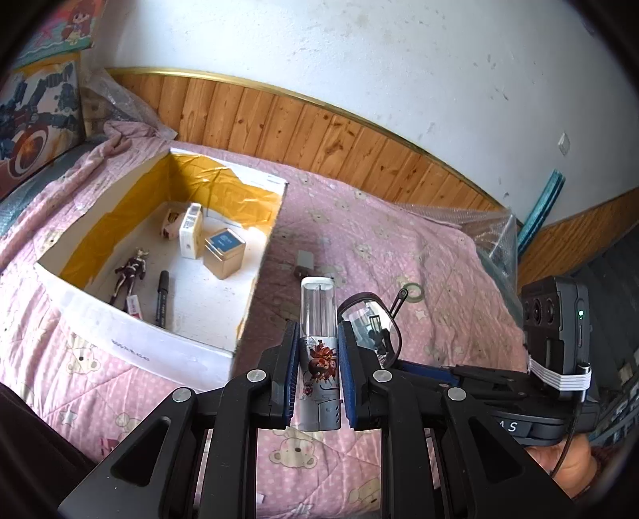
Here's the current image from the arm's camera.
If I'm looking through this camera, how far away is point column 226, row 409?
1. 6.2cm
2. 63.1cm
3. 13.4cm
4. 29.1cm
1
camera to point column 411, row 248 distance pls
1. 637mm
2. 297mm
1
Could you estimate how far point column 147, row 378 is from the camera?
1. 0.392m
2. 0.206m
2
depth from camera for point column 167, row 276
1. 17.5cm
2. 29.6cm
2
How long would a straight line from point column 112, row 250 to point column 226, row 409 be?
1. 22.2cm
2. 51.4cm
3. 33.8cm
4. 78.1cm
3
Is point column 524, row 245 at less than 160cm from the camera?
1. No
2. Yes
2
